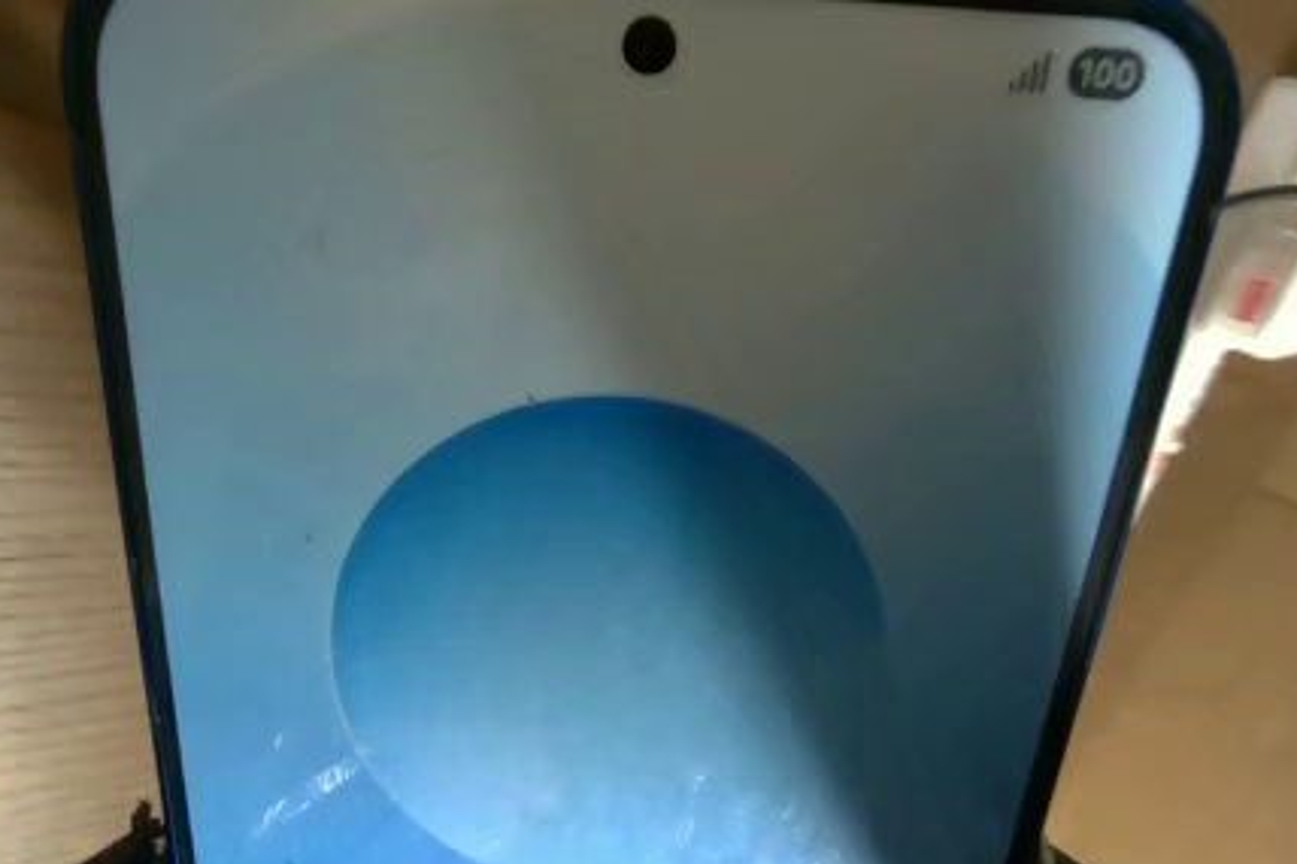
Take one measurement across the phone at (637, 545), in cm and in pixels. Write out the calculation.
Real size ≈ 7.7 cm
Edge pixels: (131, 545), (1119, 545)
Apparent size = 1119 - 131 = 988 px
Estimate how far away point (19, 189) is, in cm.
13.3
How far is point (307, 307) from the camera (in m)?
0.07
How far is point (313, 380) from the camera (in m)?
0.07
